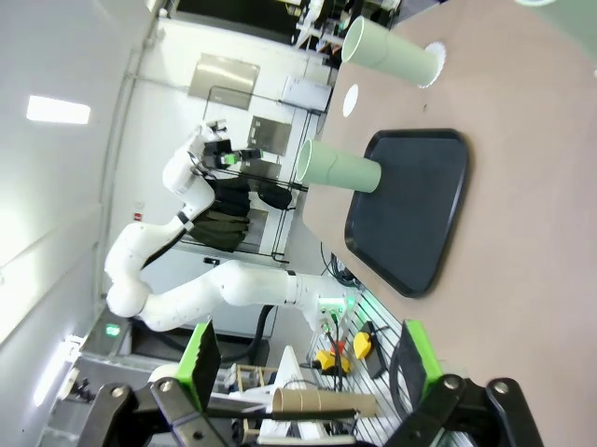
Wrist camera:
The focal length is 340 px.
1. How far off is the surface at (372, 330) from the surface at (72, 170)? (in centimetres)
The distance is about 328.3 centimetres.
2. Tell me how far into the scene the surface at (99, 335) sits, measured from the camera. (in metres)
It's roughly 4.013 metres from the lens.
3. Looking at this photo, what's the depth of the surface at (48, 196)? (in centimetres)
Maybe 245.3 centimetres.
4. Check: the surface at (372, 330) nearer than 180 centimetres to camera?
yes
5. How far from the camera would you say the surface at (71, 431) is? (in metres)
Roughly 2.515 metres.
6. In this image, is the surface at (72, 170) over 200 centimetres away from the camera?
yes
